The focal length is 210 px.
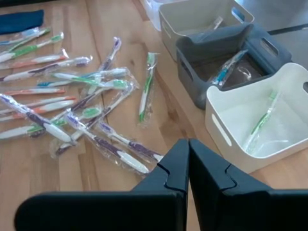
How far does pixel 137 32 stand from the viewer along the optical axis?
56.4cm

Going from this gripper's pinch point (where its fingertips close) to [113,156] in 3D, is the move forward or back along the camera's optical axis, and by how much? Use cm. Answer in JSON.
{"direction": "forward", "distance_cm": 24.1}

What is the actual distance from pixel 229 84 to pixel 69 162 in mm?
340

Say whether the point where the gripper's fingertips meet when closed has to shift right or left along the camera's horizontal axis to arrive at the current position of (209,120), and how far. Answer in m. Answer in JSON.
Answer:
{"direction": "right", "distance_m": 0.074}

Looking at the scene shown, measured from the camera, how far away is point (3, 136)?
378 millimetres

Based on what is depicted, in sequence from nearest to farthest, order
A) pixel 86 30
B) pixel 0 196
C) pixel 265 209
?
pixel 265 209
pixel 0 196
pixel 86 30

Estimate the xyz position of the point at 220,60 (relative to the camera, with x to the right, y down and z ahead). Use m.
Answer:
(0.159, -0.130, 0.479)

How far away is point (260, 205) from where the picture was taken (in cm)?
4.0

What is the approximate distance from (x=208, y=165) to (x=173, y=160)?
1.3cm

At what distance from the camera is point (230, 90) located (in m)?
0.352

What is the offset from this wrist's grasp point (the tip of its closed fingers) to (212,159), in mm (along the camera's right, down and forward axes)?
(2, -1, -30)

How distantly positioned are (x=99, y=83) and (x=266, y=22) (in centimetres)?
225.5

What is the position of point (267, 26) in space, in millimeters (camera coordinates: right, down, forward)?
(1163, -907, 2006)

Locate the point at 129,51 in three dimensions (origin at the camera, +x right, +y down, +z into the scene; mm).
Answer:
(-59, -157, 517)

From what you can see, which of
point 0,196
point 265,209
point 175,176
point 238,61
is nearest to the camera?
point 265,209

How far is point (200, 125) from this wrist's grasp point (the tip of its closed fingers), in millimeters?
281

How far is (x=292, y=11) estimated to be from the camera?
216.3 centimetres

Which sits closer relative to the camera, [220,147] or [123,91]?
[220,147]

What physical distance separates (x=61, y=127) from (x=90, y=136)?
62 mm

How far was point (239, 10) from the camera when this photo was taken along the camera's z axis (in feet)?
1.551

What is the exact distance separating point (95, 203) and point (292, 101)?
445 millimetres

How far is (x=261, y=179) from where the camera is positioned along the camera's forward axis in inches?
12.40

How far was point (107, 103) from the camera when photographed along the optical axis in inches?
16.50

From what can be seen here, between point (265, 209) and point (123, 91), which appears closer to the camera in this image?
point (265, 209)

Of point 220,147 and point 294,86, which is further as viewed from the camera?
point 294,86

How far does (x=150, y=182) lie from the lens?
0.204 ft

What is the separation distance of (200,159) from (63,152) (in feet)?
1.090
